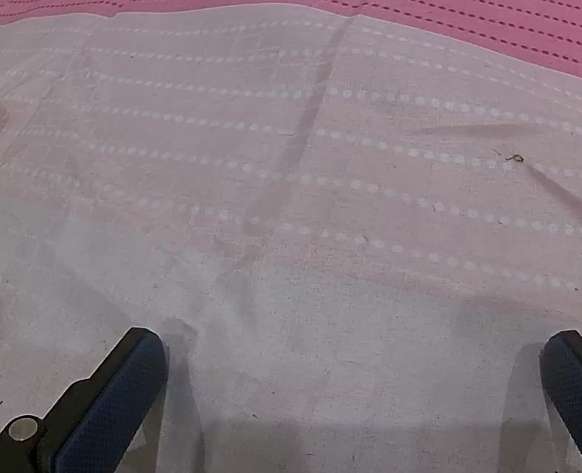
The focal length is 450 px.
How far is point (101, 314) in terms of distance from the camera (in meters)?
0.13

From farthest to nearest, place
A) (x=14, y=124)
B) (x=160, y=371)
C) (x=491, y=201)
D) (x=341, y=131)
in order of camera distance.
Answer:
(x=14, y=124) → (x=341, y=131) → (x=491, y=201) → (x=160, y=371)

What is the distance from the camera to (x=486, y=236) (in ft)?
0.41

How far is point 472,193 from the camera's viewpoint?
5.28 inches

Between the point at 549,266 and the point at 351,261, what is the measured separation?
0.06 m

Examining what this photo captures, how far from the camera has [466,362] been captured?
10.8 cm

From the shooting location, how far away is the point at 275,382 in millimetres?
111

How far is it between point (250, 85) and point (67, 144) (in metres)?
0.08

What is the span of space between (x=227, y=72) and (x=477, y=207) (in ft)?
0.39

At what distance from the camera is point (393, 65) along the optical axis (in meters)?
0.17

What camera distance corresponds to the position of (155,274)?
0.13 metres

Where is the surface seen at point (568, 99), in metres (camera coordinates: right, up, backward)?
(0.116, 0.057, -0.155)

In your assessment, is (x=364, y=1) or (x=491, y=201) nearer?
(x=491, y=201)

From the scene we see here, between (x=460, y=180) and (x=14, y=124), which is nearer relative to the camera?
(x=460, y=180)

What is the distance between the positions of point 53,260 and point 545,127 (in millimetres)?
187

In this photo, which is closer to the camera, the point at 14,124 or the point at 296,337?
the point at 296,337

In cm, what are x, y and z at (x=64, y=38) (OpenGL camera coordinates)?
(-14.1, 11.4, -22.5)

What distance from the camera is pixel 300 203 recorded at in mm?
140

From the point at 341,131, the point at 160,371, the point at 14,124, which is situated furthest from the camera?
the point at 14,124

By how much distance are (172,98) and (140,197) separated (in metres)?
0.05

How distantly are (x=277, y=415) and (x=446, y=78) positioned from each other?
14.0cm

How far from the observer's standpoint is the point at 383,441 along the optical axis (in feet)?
0.33

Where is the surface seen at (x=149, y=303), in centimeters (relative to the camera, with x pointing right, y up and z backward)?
(-4.3, -2.0, -12.8)
